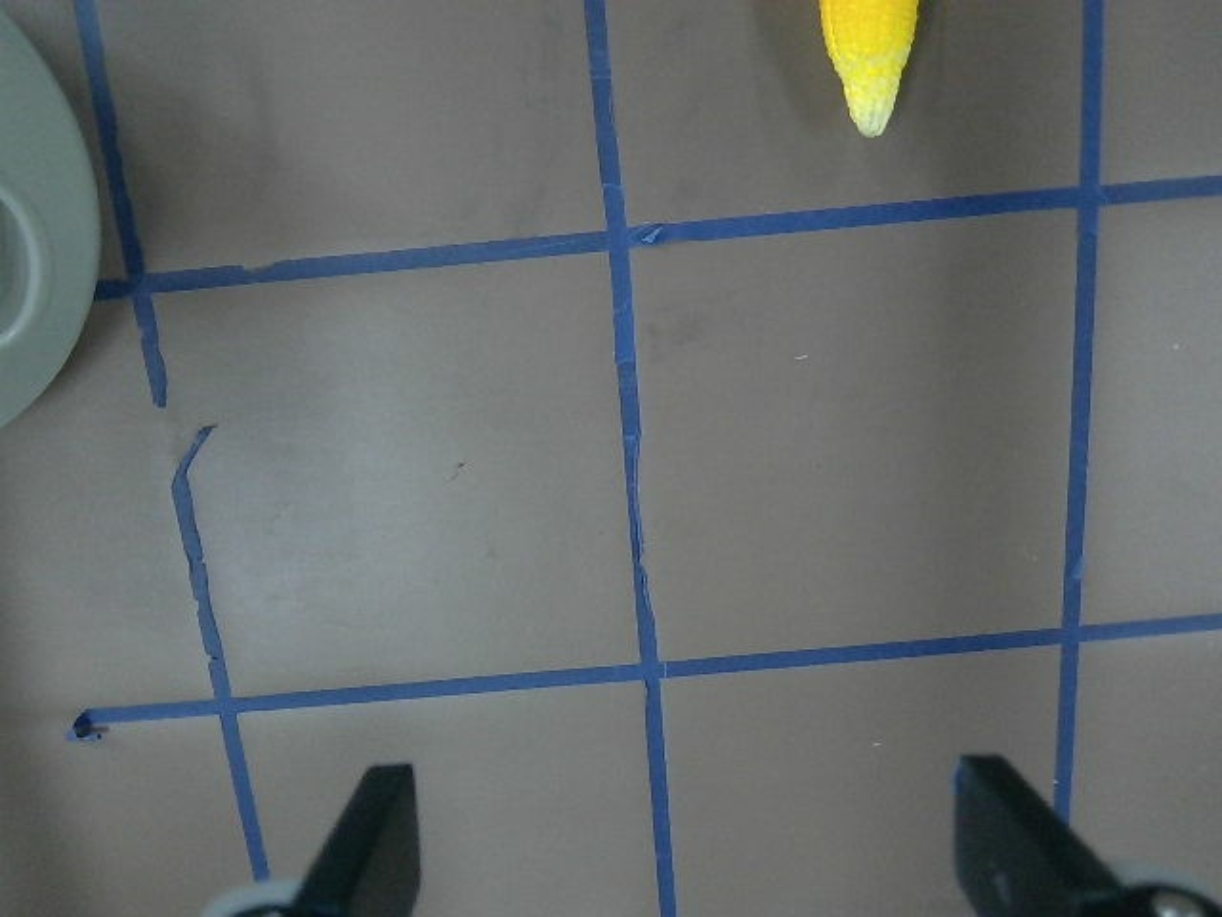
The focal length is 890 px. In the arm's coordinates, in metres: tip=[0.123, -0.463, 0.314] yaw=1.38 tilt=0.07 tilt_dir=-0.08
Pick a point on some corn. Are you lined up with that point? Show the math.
Corn: pixel (867, 33)
Where the gripper would land: (636, 465)
Offset right in the image ≈ 0.103 m
Offset up in the image ≈ 0.198 m
Image right, in the arm's axes = (cos(yaw), sin(yaw)) = (cos(1.38), sin(1.38)) = (0.190, 0.982)
Image up, in the arm's axes = (-sin(yaw), cos(yaw)) = (-0.982, 0.190)
Move = offset right × image right + offset up × image up = 0.103 × (0.190, 0.982) + 0.198 × (-0.982, 0.190) = (-0.175, 0.139) m
New position = tip + move = (0.123, -0.463) + (-0.175, 0.139) = (-0.052, -0.324) m
Distance to move = √((-0.175)² + 0.139²) = 0.223 m
Lined up (within 0.02 m)? 0.223 ≥ 0.02, so no
